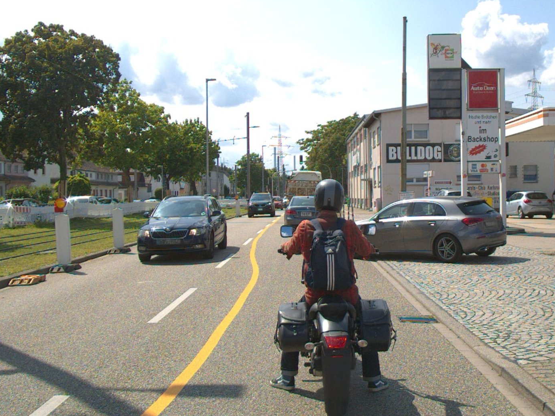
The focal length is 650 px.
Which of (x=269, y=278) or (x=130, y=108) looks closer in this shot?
(x=269, y=278)

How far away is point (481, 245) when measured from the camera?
13.7 metres

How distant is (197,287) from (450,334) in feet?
16.8

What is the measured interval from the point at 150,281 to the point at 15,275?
2902 mm

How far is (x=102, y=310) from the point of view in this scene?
9.16 m

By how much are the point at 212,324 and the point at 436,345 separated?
2.75 meters

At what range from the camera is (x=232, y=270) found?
13599 mm

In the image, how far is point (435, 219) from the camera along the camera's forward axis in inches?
562

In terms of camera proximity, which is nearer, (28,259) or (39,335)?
(39,335)

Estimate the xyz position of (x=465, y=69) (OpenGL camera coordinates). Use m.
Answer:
(7.44, 5.22, -25.10)

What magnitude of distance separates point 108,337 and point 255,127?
2503 inches

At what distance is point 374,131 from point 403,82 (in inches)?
750

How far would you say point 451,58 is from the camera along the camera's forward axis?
81.9ft

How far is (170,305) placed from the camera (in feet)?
30.9

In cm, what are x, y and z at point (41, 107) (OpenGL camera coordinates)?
(-1363, 559, -3867)

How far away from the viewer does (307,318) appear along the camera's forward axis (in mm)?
4556

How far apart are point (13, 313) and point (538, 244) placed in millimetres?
13896

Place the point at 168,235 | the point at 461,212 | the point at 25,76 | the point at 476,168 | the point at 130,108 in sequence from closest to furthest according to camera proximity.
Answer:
the point at 461,212 < the point at 168,235 < the point at 476,168 < the point at 25,76 < the point at 130,108

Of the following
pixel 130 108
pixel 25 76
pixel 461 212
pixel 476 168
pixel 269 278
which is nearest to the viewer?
pixel 269 278

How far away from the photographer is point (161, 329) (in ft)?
25.1

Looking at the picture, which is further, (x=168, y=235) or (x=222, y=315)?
(x=168, y=235)

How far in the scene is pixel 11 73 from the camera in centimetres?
4161

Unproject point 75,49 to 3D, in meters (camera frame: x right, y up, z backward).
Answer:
(-12.03, 9.02, -39.56)
